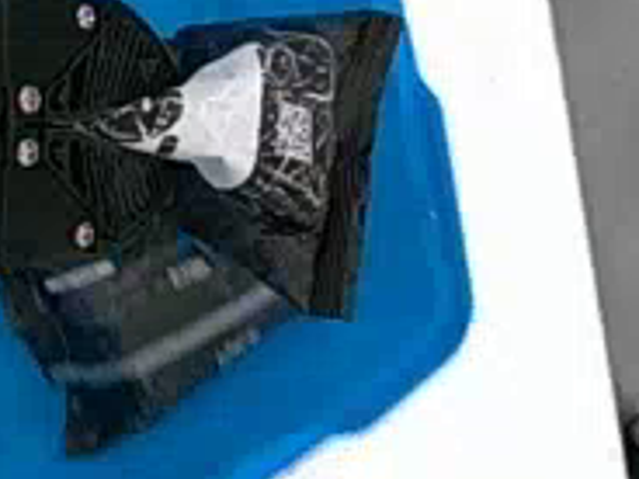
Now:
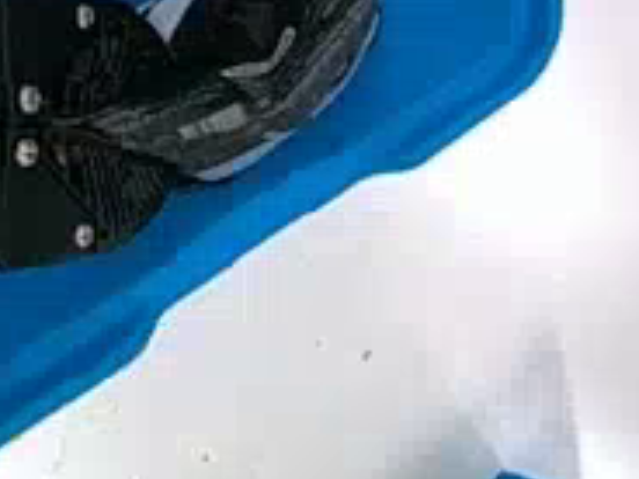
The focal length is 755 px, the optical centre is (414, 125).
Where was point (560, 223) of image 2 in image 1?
[498, 460]
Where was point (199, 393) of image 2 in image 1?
out of view
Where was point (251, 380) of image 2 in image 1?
out of view
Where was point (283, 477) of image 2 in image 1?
out of view
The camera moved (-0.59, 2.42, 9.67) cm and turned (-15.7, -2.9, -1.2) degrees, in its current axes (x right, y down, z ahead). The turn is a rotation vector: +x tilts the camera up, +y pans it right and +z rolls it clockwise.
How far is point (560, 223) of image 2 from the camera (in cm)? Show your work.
Match in image 1: (498, 460)
Lens distortion: small
With the camera's turn undone = (498, 460) rotated by (15.7, 2.9, 1.2) degrees = (525, 237)
Shift in x = 525 - 560 = -35 px
Pixels from centre = 525 - 414 = 111 px
Depth = (focal length · move right - pixels from centre · move ahead) / shift = (755 · (-0.59) - 111 · 9.67) / (-35) = (-445.45 - 1073.37) / (-35) = -1518.82 / (-35) = 43.4 cm
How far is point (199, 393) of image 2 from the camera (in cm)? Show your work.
Match in image 1: out of view, so can't triangulate
Depth ≈ 29.5 cm
